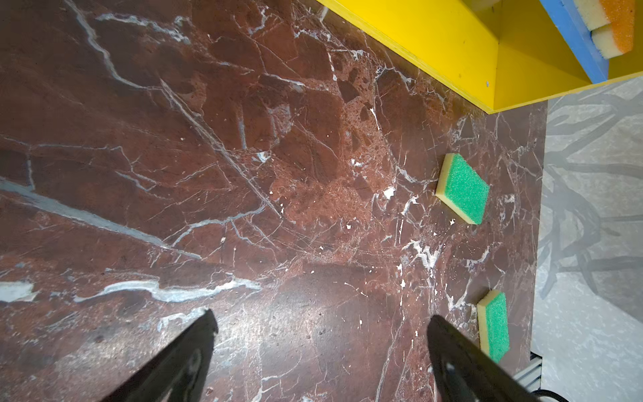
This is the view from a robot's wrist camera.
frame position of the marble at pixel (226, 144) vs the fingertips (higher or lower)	Higher
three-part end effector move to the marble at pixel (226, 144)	Left: 8.1 cm / up: 4.0 cm / forward: 13.3 cm
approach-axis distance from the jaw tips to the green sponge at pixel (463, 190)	26.1 cm
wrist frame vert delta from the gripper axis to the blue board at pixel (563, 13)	Up: 14.1 cm
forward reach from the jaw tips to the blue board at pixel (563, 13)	20.9 cm
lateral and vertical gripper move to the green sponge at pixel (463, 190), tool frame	Right: 22.7 cm / down: 6.0 cm
